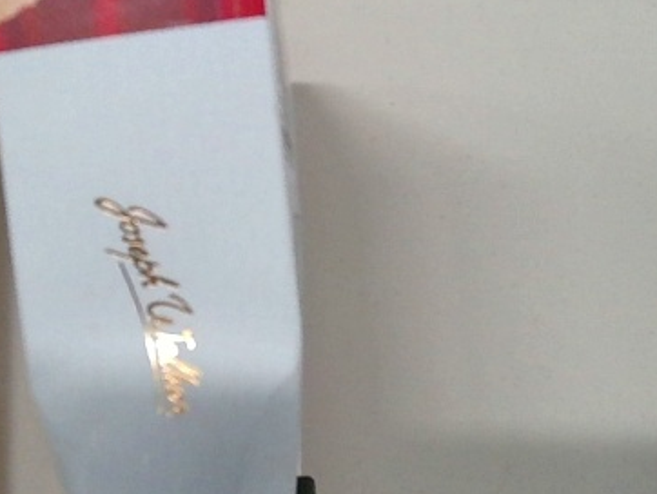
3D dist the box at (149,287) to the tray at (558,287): 14.0 centimeters
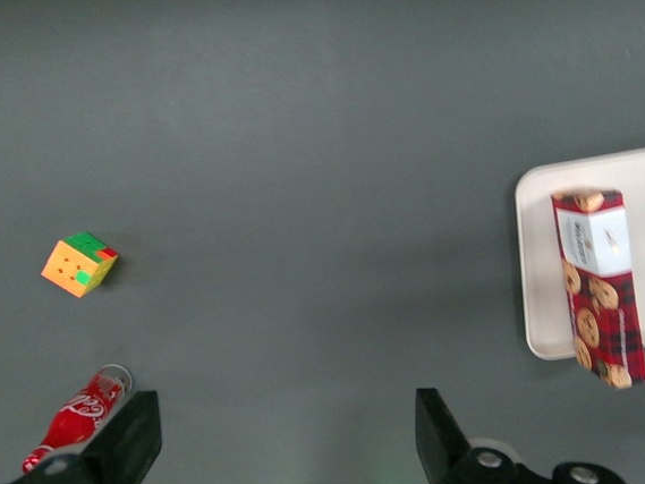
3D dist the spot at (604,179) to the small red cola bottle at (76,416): 71.5 centimeters
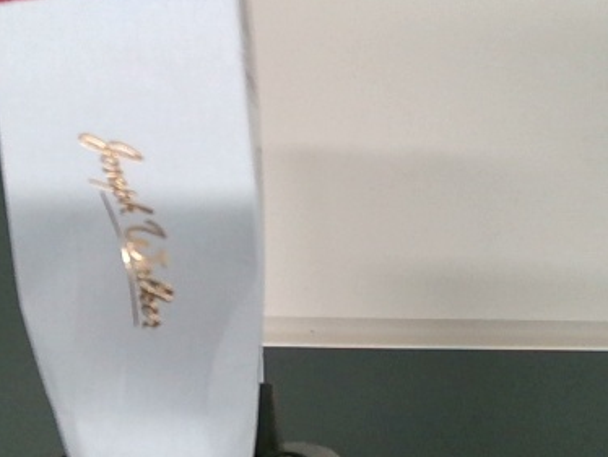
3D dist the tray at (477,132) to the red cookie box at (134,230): 35.7 centimeters
